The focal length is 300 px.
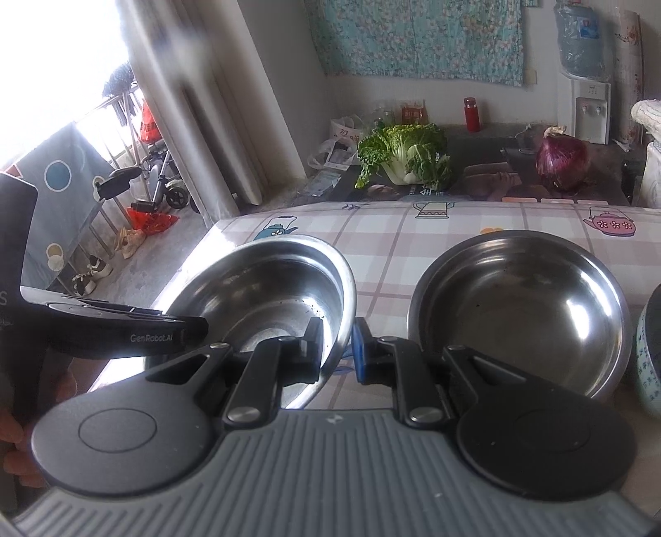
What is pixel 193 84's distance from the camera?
46.85 inches

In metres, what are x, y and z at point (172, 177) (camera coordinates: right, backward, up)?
(-1.141, -1.914, 0.510)

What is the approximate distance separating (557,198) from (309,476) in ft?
1.633

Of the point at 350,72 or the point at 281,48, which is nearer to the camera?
the point at 281,48

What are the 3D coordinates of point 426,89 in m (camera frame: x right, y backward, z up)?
(0.560, -1.640, 0.983)

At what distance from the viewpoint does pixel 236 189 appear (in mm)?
1584

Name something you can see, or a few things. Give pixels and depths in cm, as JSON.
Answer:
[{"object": "cabbage", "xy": [405, 157], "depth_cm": 47.5}, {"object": "purple onion", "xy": [561, 161], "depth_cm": 34.9}]

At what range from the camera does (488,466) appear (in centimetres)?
3.7

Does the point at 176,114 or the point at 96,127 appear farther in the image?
the point at 96,127

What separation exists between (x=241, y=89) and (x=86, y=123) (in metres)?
1.372

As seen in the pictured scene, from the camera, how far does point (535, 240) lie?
0.215 m

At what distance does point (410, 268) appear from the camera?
304 millimetres

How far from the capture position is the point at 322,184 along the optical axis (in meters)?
1.601

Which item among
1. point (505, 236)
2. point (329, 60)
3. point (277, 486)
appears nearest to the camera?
point (277, 486)

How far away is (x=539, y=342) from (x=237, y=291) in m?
0.226

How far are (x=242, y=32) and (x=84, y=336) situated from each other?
5.214 ft

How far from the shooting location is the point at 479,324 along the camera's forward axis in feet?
0.729

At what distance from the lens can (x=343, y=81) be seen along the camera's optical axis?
1778 millimetres
